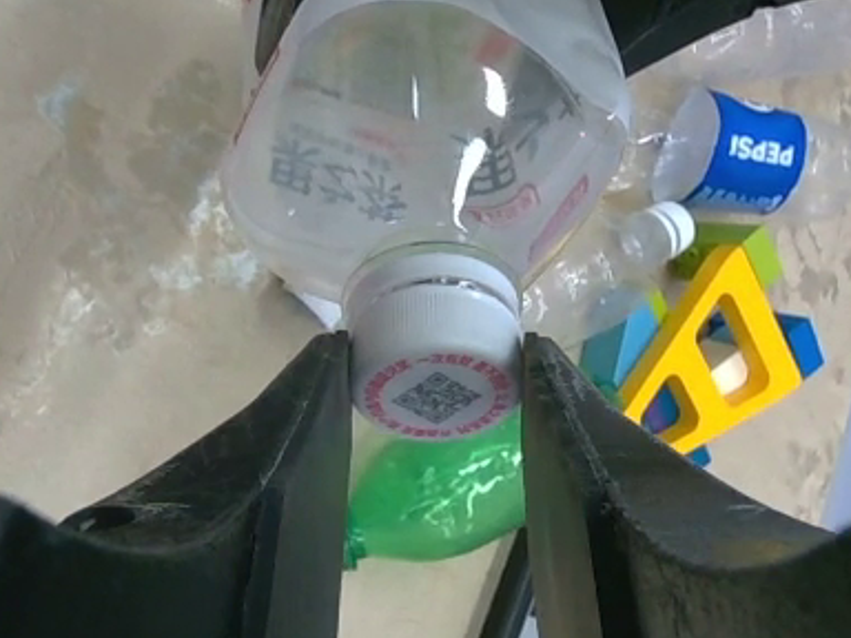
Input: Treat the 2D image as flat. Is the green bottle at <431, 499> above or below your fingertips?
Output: Below
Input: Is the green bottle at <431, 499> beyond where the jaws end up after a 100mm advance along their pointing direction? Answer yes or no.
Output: No
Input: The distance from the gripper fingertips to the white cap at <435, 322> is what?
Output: ~1.2cm
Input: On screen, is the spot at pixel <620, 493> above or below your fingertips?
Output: Below
